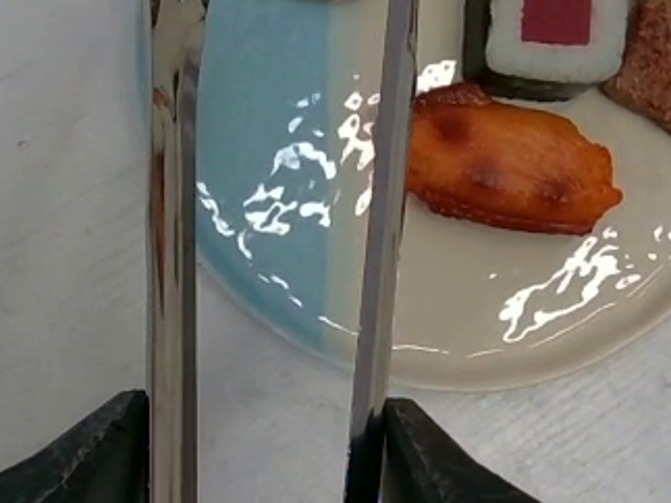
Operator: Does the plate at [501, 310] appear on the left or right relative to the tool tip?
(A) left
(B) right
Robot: (B)
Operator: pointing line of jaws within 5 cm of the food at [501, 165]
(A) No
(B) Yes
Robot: (A)
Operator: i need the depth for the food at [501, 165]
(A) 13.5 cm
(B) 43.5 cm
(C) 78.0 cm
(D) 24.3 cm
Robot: (D)
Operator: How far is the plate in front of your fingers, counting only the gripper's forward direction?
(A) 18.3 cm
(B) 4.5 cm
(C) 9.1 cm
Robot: (C)
